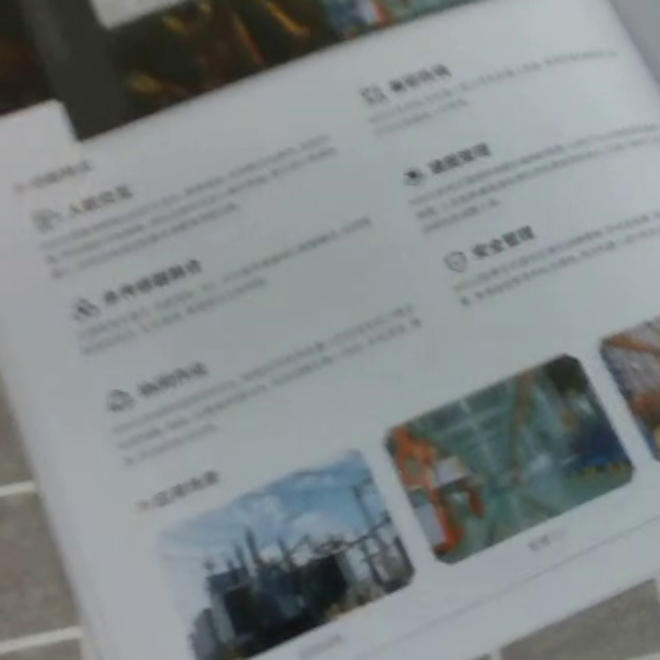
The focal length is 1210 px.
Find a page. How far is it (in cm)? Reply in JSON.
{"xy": [396, 340], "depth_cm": 33.6}
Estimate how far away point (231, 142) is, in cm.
35.5
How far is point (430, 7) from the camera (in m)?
0.384
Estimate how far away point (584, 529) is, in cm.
32.5
